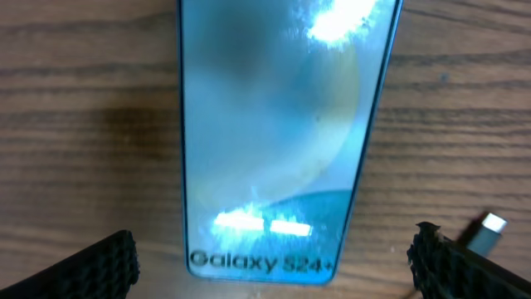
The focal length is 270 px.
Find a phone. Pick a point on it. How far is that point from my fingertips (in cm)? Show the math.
Where the fingertips would meet: pixel (263, 245), depth ≈ 9.5 cm
Phone: pixel (284, 58), depth ≈ 9.6 cm
Ahead = object depth − fingertip depth = 9.6 − 9.5 = 0.1 cm
Right of the fingertips ≈ 0.8 cm
Down from the fingertips ≈ -6.6 cm
Straight-line distance = √(ahead² + right² + down²) = √(0.1² + 0.8² + (-6.6)²) = 6.6 cm
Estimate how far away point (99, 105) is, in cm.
11.0
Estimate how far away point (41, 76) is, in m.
0.106
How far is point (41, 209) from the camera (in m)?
0.129
